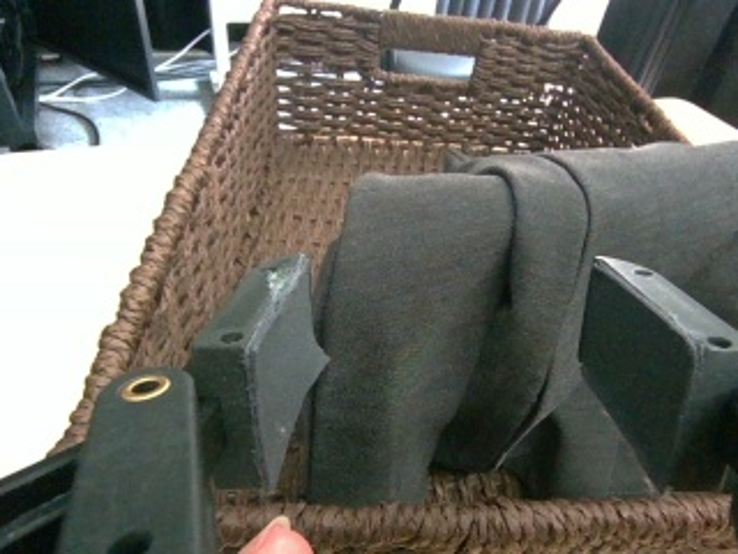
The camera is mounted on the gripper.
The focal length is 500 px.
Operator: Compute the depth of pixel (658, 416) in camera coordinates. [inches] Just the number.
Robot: 3.0
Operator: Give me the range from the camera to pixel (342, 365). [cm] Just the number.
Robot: 15.0
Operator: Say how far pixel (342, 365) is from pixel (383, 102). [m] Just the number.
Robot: 0.331
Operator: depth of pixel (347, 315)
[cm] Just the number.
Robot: 14.2
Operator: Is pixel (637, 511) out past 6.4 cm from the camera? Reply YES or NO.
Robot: YES.
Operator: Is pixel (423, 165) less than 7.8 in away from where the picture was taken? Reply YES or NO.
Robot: NO.
